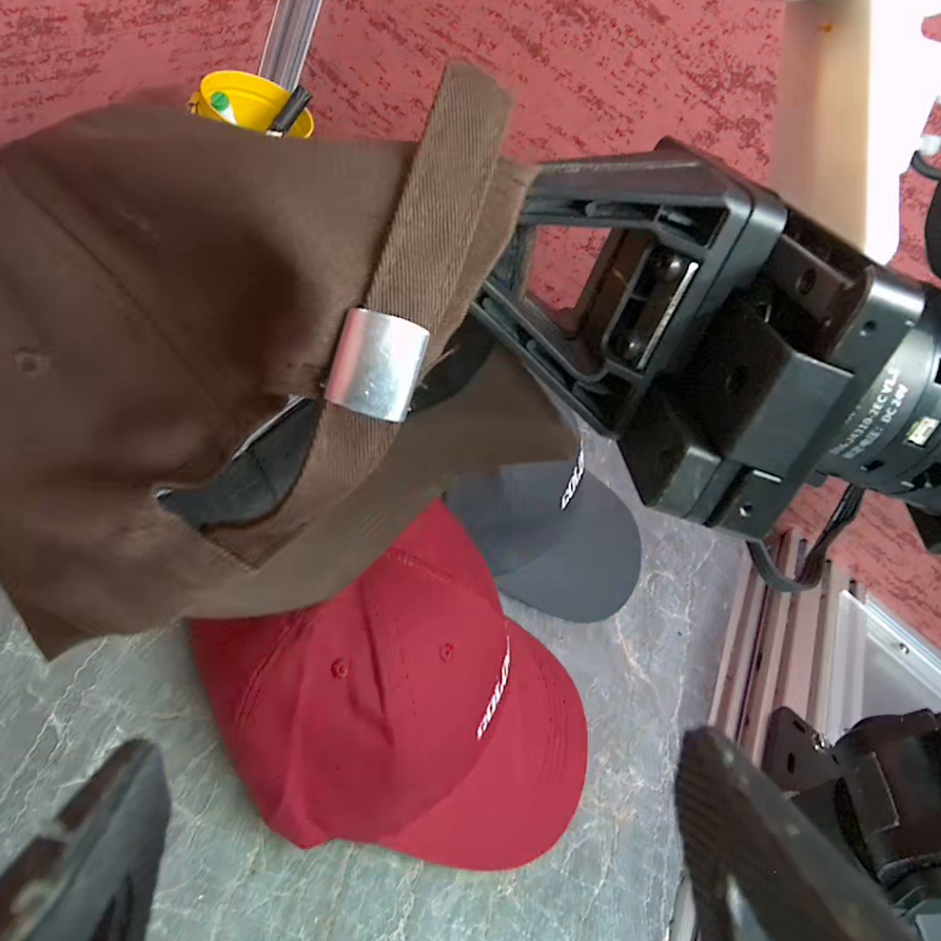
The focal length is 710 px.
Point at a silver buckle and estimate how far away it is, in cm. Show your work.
Location: (379, 365)
Edges: (361, 414), (392, 317)
Apparent span = sqrt((392 - 361)**2 + (414 - 317)**2) = 102 px
Physical span ~ 2.0 cm
Depth = focal length * physical span / apparent span = 710 * 2.0 / 102 = 13.9 cm
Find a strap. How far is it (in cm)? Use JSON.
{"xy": [454, 174], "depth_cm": 15.2}
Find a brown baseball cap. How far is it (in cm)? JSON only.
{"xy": [160, 351], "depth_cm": 16.6}
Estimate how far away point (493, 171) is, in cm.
15.5
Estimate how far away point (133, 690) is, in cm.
38.8
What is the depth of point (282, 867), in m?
0.36
